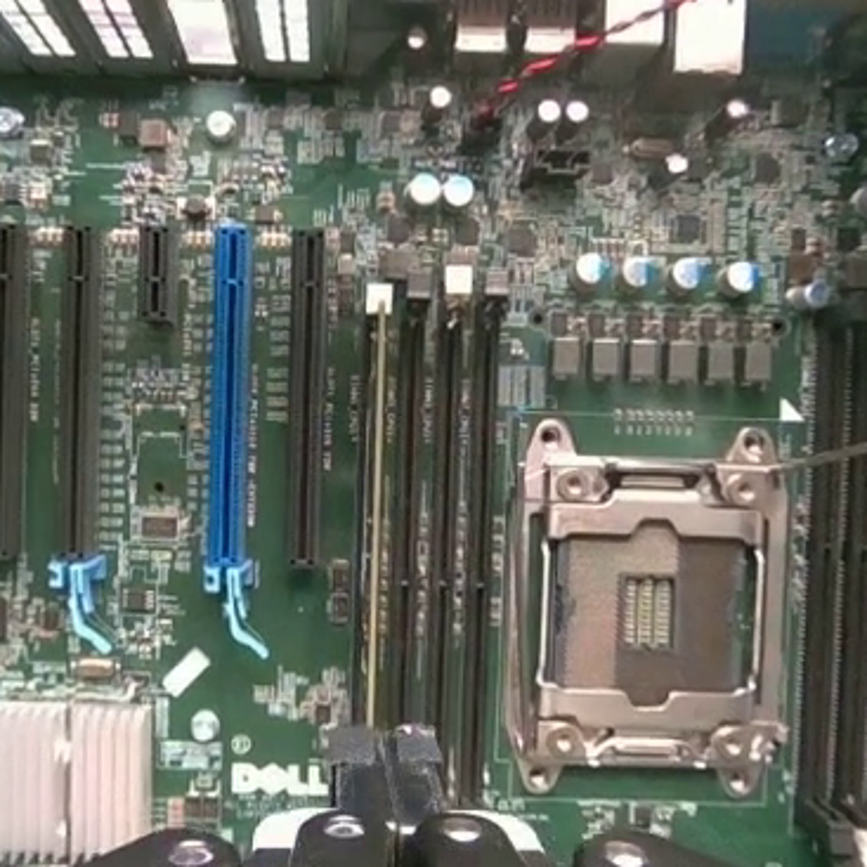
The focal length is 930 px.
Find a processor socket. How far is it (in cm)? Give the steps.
Position in the image: (646, 577)
Edges: (643, 767), (650, 459)
Size in the image = √((650 − 643)² + (767 − 459)²) = 308 px
Real size ≈ 8.4 cm
Distance from the camera = focal length × real size ÷ size in the image = 930 × 8.4 ÷ 308 = 25.4 cm
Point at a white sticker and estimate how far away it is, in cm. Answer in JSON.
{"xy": [194, 662], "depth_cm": 25.6}
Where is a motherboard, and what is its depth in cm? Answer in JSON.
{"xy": [405, 402], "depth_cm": 25.3}
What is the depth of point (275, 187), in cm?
25.4
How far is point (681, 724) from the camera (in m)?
0.251
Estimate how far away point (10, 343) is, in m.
0.248
